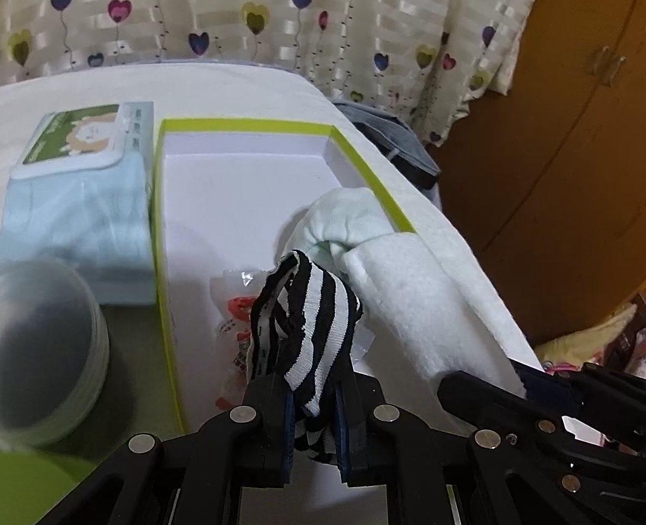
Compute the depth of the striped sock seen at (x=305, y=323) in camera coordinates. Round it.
Around 10 cm.

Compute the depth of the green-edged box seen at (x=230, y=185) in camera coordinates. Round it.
Around 23 cm.

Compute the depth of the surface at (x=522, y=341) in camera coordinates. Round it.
Around 22 cm.

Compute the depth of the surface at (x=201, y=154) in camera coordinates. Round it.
Around 25 cm.

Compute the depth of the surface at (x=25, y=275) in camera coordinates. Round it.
Around 8 cm.

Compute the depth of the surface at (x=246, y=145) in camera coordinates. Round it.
Around 26 cm.

